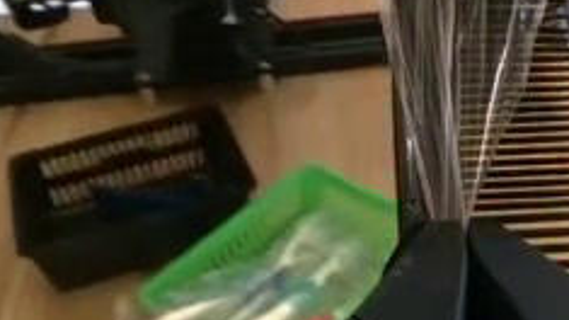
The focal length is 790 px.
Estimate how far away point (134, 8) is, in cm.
49.4
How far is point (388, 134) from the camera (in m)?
0.69
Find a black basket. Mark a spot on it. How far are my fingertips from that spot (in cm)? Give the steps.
Where the fingertips would meet: at (473, 248), depth: about 10.9 cm
Black basket: at (165, 168), depth: about 62.2 cm
Ahead = object depth - fingertip depth = 62.2 - 10.9 = 51.3 cm
Right of the fingertips: about -19.4 cm
Down from the fingertips: about 2.4 cm
Total distance = sqrt(ahead^2 + right^2 + down^2) = sqrt(51.3^2 + (-19.4)^2 + 2.4^2) = 54.9 cm
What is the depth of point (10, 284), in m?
0.55
